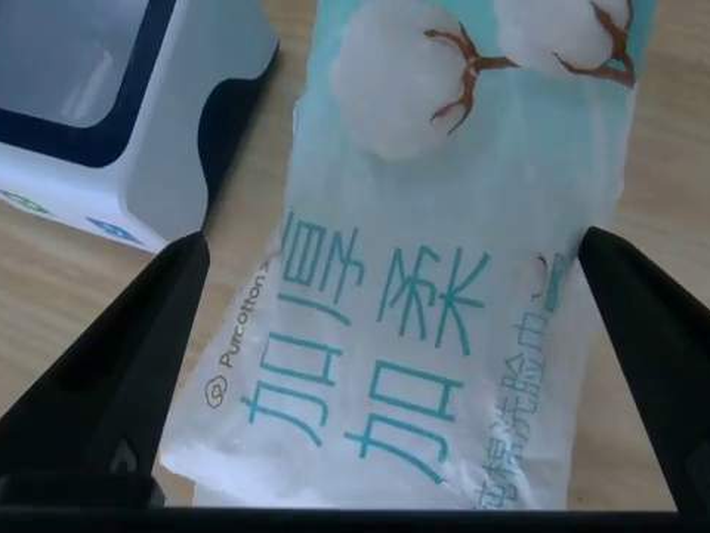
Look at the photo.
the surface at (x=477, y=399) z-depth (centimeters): 11.6
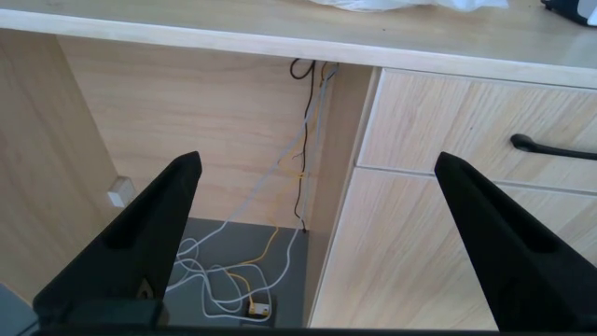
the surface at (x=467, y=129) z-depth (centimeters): 35.2
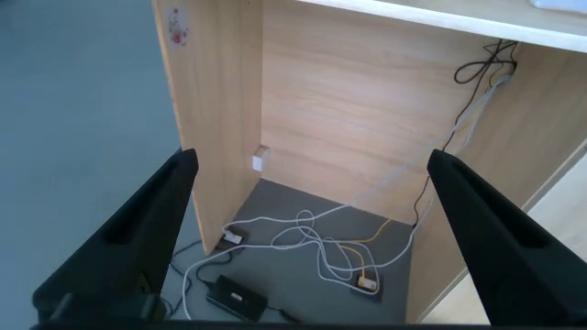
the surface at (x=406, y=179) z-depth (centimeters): 122.0
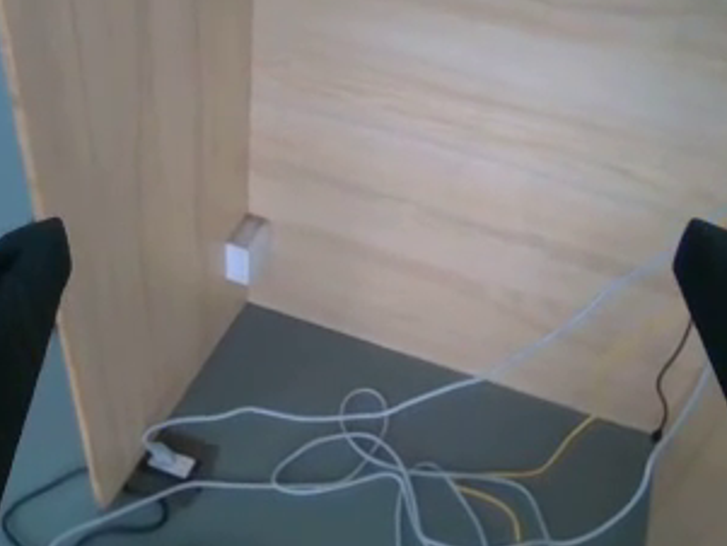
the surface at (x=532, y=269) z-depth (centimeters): 123.5
